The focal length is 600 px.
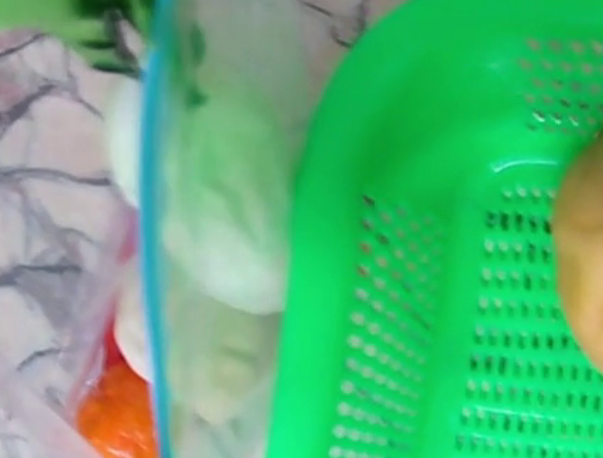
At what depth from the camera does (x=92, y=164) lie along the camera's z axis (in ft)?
1.105

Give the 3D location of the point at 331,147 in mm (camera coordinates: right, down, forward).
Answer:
(9, -24, 176)

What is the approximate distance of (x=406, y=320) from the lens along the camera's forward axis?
0.213 meters

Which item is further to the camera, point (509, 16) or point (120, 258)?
point (120, 258)

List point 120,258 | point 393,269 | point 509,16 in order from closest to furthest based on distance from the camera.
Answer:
point 509,16 < point 393,269 < point 120,258

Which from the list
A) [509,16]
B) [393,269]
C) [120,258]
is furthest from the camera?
[120,258]

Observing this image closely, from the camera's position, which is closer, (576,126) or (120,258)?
(576,126)

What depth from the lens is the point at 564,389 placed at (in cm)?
22.0

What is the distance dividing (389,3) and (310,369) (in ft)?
0.568

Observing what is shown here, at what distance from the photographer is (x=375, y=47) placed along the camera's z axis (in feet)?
0.567

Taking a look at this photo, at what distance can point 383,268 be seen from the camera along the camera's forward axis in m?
0.195

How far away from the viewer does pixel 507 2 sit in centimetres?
15.8

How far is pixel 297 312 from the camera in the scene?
0.176m

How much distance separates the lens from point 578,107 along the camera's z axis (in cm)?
19.2

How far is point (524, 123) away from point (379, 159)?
6.8 cm

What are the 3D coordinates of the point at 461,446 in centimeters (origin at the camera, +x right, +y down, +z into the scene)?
(7.3, 9.3, 23.9)

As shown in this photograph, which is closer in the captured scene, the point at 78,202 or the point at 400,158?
the point at 400,158

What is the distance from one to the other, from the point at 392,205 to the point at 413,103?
34 millimetres

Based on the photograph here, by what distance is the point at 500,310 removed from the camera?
23.6 cm

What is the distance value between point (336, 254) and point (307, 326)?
2.3 cm

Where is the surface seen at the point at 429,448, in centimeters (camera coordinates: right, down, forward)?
(5.8, 9.4, 24.0)

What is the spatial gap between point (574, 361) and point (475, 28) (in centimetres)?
14.0

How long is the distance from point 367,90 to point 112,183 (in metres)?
0.202
